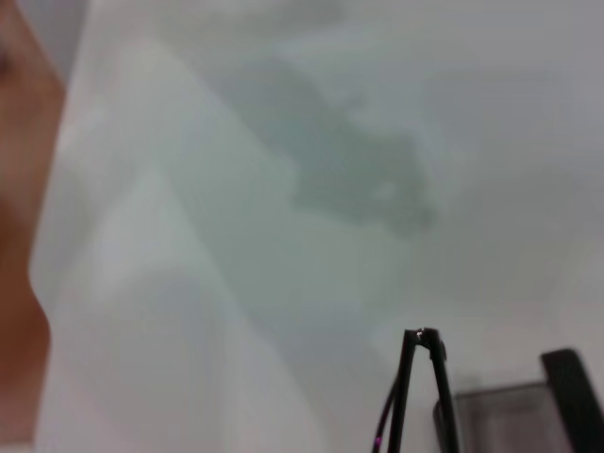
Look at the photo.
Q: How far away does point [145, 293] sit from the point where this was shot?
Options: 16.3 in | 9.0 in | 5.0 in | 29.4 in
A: 16.3 in
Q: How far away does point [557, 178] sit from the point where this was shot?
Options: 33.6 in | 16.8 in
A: 16.8 in
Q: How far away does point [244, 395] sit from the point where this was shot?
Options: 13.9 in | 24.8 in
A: 13.9 in
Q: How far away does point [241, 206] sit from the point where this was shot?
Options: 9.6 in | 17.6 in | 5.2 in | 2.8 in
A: 17.6 in
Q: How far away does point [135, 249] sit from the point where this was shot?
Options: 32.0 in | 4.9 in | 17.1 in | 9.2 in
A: 17.1 in
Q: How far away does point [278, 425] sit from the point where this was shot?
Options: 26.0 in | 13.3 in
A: 13.3 in
